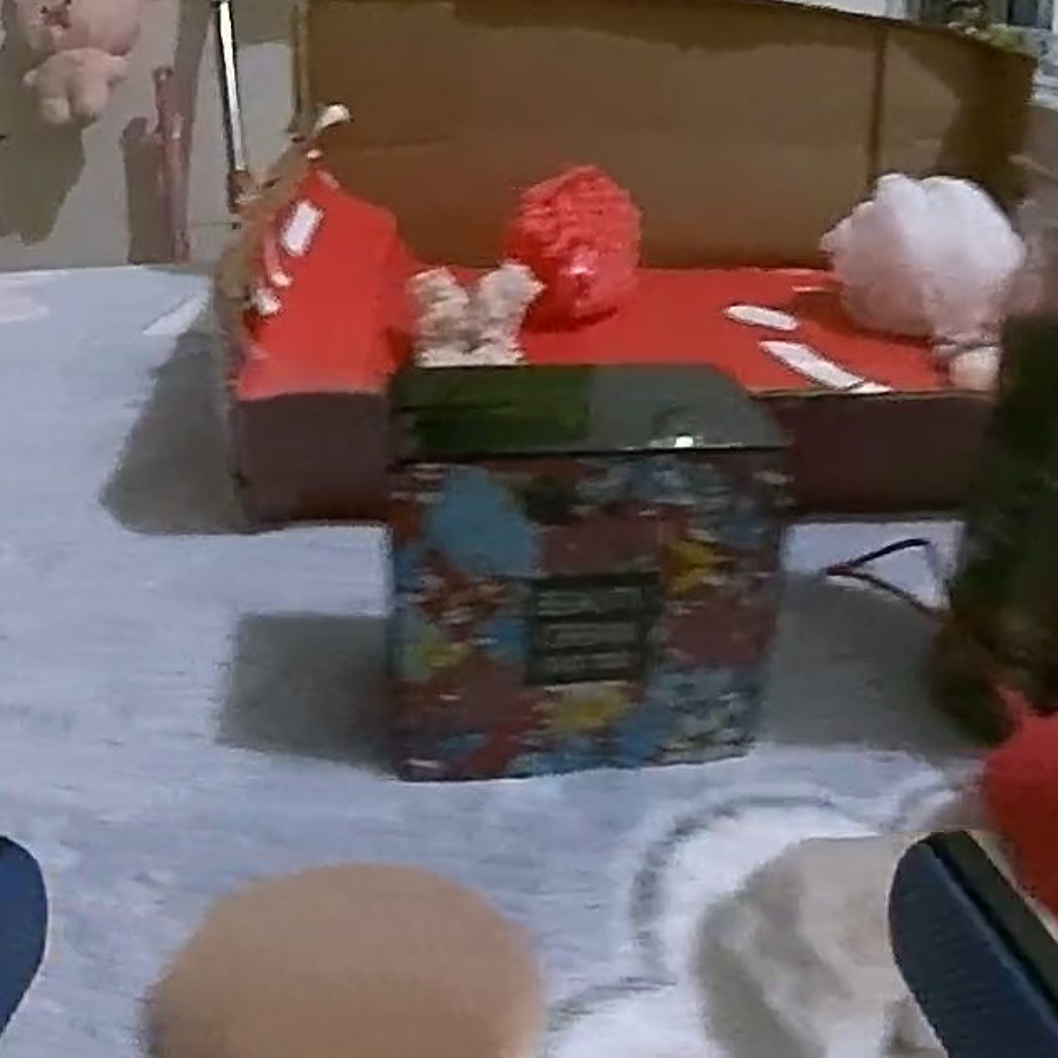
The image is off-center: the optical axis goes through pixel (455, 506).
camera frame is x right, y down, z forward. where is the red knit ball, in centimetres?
(4.2, -12.1, 38.3)
